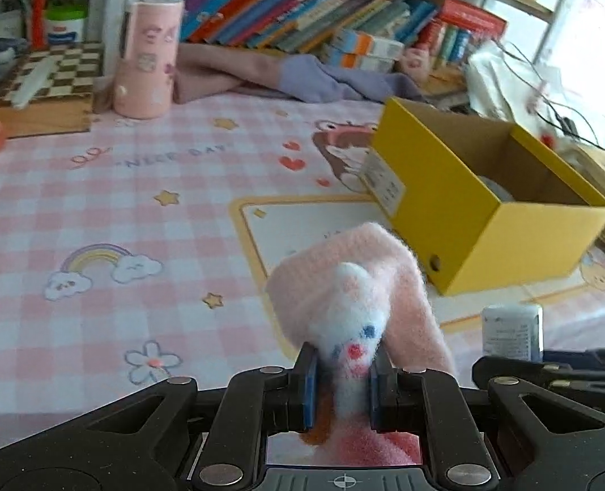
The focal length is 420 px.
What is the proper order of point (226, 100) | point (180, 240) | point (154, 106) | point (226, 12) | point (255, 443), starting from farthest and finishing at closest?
point (226, 12), point (226, 100), point (154, 106), point (180, 240), point (255, 443)

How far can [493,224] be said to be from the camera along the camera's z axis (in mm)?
345

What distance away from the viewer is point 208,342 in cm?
30.4

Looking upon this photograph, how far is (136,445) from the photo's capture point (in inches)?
2.60

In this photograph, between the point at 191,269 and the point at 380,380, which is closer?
the point at 380,380

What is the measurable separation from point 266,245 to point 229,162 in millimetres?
151

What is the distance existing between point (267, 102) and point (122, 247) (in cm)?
41.0

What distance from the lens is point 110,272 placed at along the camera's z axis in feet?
1.087

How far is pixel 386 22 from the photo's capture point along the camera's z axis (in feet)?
2.655

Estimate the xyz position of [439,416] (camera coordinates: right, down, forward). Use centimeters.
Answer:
(2.6, 3.3, 7.5)

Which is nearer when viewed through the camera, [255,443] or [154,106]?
[255,443]

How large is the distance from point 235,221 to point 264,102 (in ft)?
1.074

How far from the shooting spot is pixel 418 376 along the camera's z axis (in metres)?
0.095

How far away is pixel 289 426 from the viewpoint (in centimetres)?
9.7

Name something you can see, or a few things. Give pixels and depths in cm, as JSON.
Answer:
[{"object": "worktop", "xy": [34, 209], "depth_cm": 36.1}, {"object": "pink sock", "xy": [357, 306], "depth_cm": 12.8}]

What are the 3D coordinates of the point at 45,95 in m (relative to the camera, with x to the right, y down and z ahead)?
(-0.331, -0.188, 0.443)

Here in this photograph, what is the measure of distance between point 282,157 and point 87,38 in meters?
0.474

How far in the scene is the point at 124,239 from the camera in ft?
1.190
